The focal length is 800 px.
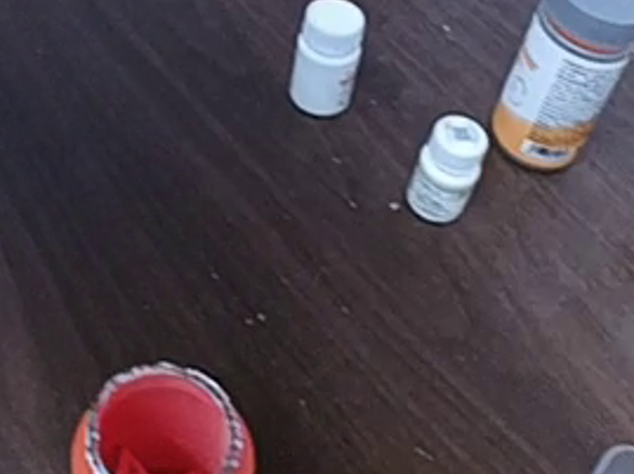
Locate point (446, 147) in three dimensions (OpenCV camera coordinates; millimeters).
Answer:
(59, -40, 361)

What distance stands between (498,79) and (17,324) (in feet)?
1.012

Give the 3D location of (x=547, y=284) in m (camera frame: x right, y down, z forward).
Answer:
(0.114, 0.025, 0.385)

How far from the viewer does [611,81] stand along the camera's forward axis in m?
0.378

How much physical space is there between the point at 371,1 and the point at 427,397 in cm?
26.8

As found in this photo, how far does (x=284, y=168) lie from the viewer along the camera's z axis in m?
0.403

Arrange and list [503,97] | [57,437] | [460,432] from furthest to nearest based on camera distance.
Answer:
[503,97]
[460,432]
[57,437]

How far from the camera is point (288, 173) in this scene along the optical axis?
1.320 ft

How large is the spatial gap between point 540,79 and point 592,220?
0.279 ft

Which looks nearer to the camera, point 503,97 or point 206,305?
point 206,305

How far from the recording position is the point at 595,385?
1.166 feet

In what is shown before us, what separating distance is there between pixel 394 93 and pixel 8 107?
0.214 meters

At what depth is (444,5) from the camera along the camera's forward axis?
0.504 metres

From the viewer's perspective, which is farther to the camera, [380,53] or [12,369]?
[380,53]

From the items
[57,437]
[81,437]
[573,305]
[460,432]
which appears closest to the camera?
[81,437]

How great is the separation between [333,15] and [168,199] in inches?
4.84

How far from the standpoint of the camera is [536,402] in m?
0.346

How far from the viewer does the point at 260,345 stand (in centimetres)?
34.3

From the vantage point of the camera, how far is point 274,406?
0.328 m

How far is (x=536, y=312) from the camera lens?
1.228 ft

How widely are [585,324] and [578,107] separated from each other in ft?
0.356

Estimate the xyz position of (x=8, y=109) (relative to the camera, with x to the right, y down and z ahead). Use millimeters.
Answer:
(-163, -64, 396)

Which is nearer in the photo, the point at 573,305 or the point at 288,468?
the point at 288,468
